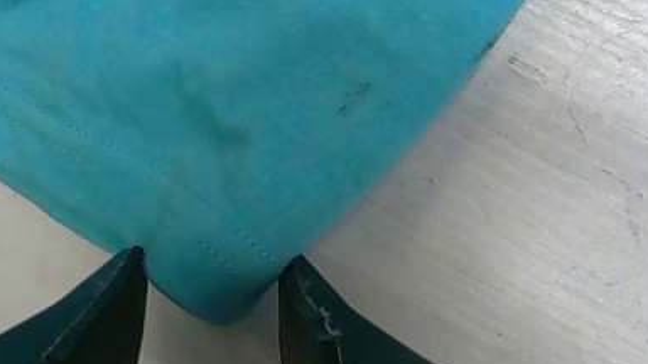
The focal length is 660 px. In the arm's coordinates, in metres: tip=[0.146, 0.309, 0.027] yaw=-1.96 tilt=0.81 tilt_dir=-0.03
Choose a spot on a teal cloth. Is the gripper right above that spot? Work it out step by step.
Teal cloth: at (179, 4)
Going straight down, the gripper lands at: (218, 263)
Error right in the picture ≈ -0.010 m
Error up in the picture ≈ 0.060 m
Picture right, in the arm's axes = (cos(yaw), sin(yaw)) = (cos(-1.96), sin(-1.96)) = (-0.379, -0.925)
Picture up, in the arm's axes = (-sin(yaw), cos(yaw)) = (0.925, -0.379)
Move = error right × picture right + error up × picture up = -0.010 × (-0.379, -0.925) + 0.060 × (0.925, -0.379) = (0.059, -0.013) m
New position = tip + move = (0.146, 0.309) + (0.059, -0.013) = (0.205, 0.296) m
Length of the move = √(0.059² + (-0.013)²) = 0.060 m
Lined up (within 0.02 m)? 0.060 ≥ 0.02, so no
